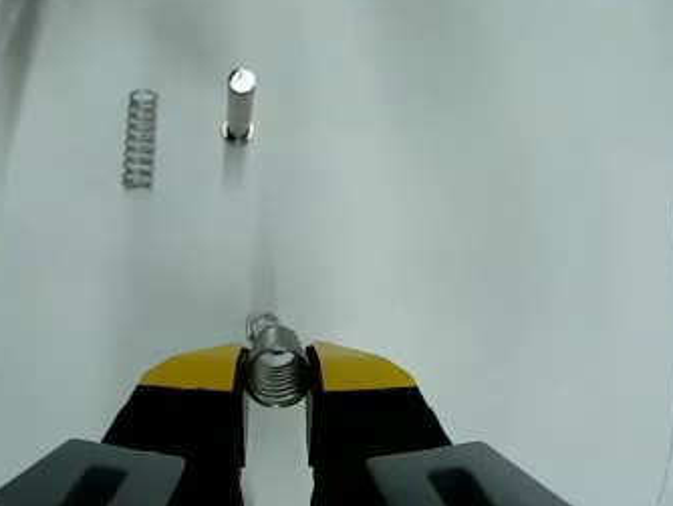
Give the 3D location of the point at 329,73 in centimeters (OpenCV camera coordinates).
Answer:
(-0.2, -10.3, 23.1)

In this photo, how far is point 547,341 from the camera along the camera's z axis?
0.243 metres

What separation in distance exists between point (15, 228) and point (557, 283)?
0.319 meters

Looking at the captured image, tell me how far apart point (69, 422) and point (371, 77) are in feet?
0.836

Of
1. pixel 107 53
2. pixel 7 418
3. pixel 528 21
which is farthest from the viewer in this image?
pixel 528 21

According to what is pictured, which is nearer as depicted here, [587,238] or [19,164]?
[19,164]

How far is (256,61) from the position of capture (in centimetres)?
22.1

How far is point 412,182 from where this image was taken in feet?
0.766

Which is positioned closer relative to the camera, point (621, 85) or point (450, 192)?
point (450, 192)

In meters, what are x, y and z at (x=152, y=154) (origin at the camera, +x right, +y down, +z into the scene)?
(-0.095, -0.049, 0.200)

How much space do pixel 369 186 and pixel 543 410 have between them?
0.182 meters

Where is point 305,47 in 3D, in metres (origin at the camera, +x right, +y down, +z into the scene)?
(-0.016, -0.120, 0.230)

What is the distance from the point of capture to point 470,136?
248 millimetres

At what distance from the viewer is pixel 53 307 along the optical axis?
0.179 m

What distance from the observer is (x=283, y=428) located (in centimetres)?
20.0

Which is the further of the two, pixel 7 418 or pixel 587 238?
pixel 587 238

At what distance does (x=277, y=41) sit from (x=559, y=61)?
0.225 m

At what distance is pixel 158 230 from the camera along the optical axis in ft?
0.647

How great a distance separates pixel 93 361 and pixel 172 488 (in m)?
0.161

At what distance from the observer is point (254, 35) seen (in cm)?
22.3

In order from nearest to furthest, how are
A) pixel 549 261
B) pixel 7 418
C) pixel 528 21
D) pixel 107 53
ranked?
pixel 7 418 → pixel 107 53 → pixel 549 261 → pixel 528 21

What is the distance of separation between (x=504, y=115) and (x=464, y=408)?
18.2 cm

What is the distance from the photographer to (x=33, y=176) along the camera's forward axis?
18.3 centimetres
